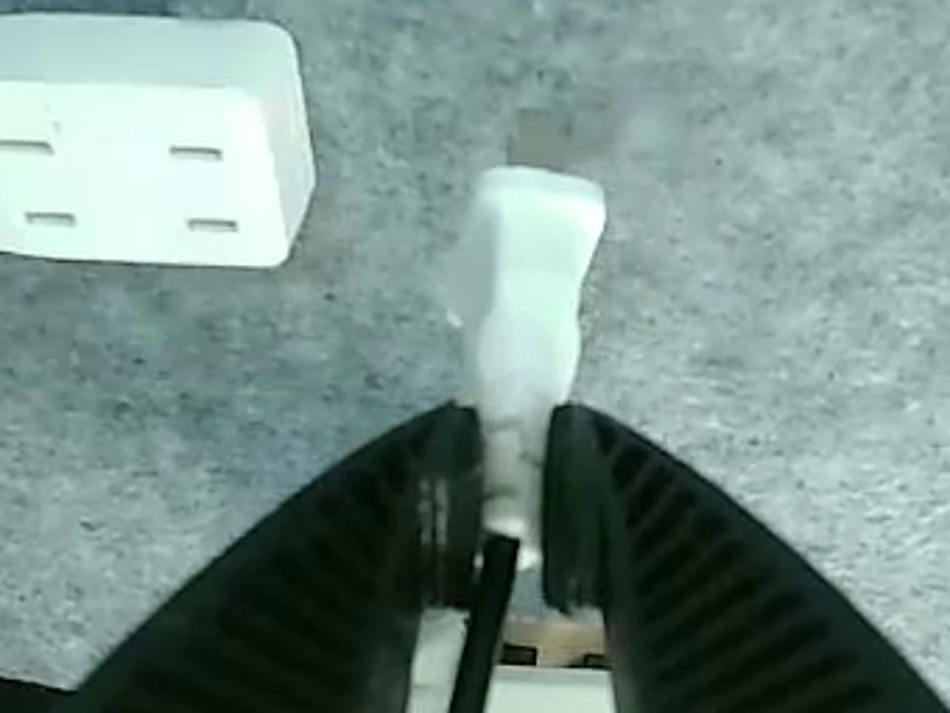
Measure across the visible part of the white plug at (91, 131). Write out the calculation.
Real span ≈ 3.3 cm
Edge pixels: (86, 257), (96, 14)
Span in the image = √((96 - 86)² + (257 - 14)²) = 243 px
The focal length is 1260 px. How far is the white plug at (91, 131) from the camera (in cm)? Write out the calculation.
Depth = focal length × real span / span in the image = 1260 × 3.3 / 243 = 17.1 cm
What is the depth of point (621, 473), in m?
0.117
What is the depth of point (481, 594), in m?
0.116
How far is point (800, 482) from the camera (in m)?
0.223
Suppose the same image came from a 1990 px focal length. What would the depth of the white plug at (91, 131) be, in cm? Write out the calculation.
Depth = focal length × real span / span in the image = 1990 × 3.3 / 243 = 27.0 cm
